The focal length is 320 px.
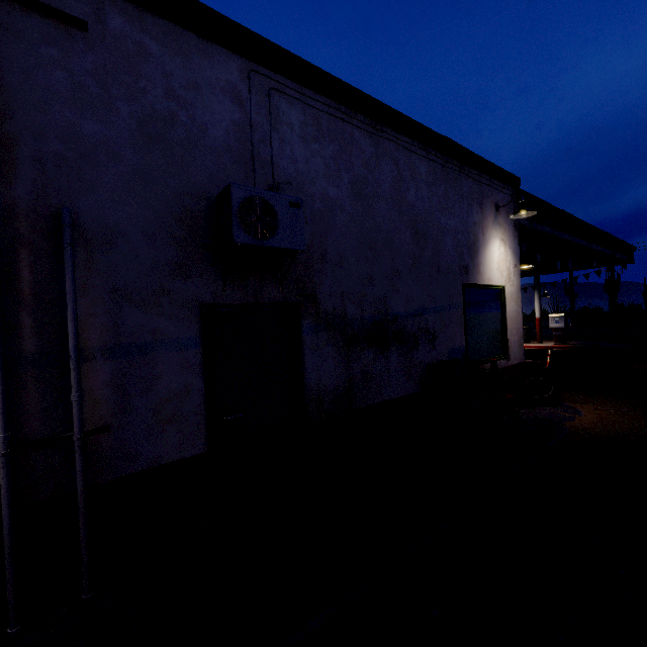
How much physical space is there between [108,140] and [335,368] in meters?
3.16

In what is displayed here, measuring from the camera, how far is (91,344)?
2.56m

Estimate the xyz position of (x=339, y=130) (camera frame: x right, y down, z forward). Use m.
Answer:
(0.20, -2.52, 4.23)

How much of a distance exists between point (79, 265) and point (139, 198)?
29.4 inches

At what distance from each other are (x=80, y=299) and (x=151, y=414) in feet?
3.59

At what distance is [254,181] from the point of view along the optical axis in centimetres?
345

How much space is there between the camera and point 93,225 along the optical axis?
2588 mm

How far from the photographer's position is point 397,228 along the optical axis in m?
4.90

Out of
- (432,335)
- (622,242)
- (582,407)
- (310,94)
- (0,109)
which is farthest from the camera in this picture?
(622,242)

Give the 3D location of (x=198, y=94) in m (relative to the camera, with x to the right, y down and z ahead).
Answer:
(-1.21, -2.21, 3.13)

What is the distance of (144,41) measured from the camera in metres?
2.85

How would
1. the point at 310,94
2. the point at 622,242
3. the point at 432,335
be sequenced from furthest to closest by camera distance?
the point at 622,242 → the point at 432,335 → the point at 310,94

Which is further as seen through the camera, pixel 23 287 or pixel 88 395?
pixel 88 395

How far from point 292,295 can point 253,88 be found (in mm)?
2261

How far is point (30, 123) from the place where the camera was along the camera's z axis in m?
2.37

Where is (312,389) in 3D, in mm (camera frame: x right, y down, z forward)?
(-127, 789, 3855)

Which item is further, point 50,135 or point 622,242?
point 622,242

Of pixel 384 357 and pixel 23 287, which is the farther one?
pixel 384 357

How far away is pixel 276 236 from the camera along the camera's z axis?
3.13 metres

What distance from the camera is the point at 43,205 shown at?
241 centimetres

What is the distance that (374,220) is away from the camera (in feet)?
15.1

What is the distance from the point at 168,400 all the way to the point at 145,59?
3023 mm

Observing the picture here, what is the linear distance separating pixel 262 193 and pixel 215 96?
3.84 ft
